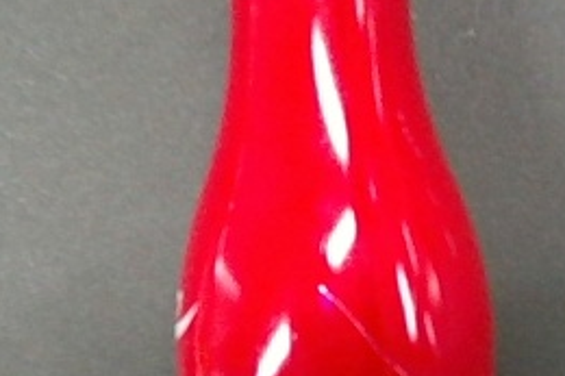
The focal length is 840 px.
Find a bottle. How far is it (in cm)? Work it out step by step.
Pixel: (333, 305)
Edge pixels: (185, 257), (476, 250)
Size in pixels = sqrt((476 - 185)^2 + (257 - 250)^2) = 291 px
Physical size: about 4.3 cm
Depth = focal length * physical size / size in pixels = 840 * 4.3 / 291 = 12.4 cm
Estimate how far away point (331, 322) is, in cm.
11.3
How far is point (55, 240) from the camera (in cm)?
17.1
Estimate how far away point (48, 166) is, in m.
0.17
